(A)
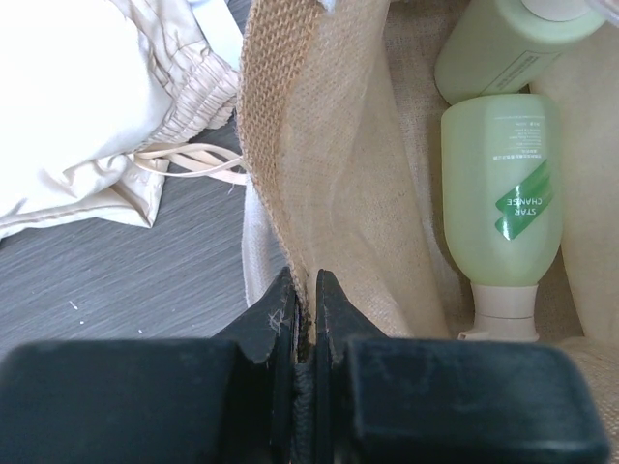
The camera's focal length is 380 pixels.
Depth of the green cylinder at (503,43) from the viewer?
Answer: 0.223 m
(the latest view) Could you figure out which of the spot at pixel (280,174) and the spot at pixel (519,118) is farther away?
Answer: the spot at pixel (519,118)
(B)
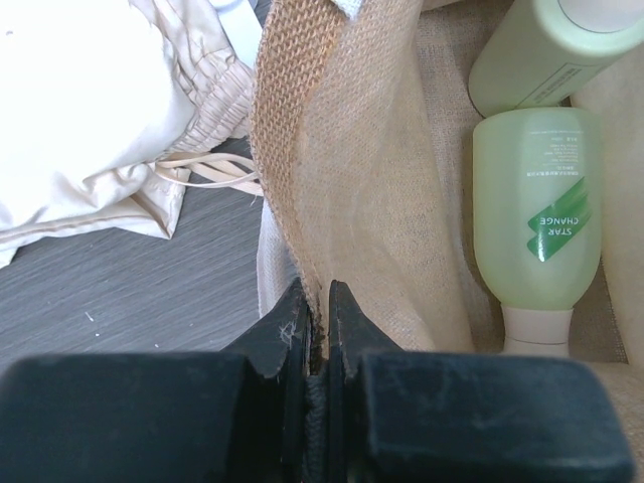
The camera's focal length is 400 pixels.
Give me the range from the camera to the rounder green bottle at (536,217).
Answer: 0.259 m
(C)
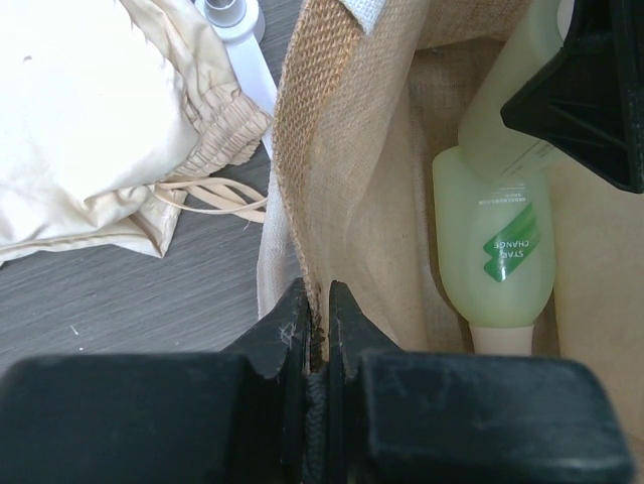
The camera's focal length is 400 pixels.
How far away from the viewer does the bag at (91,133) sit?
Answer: 0.247 m
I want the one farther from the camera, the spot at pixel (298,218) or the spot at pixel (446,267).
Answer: the spot at pixel (446,267)
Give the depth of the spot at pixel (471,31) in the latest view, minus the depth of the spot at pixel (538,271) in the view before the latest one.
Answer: 0.044 m
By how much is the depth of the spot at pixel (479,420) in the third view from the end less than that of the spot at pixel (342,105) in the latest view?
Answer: 0.118 m
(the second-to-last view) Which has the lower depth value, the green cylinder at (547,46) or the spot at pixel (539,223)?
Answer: the green cylinder at (547,46)
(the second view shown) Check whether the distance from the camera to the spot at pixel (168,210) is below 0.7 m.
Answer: yes
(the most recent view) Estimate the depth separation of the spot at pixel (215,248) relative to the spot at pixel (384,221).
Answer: 0.070 m
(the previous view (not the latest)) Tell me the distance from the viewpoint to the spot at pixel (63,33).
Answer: 0.220 m
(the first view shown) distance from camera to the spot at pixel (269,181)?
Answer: 0.127 m
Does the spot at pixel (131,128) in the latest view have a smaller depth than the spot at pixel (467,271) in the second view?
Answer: yes
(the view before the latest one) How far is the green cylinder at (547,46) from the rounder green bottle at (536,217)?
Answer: 0.104 m
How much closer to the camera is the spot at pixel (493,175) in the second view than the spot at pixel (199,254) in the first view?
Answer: 0.065 m
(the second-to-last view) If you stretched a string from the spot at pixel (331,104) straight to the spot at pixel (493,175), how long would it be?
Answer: 0.170 m
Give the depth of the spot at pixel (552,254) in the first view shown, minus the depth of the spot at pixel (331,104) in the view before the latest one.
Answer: 0.119 m
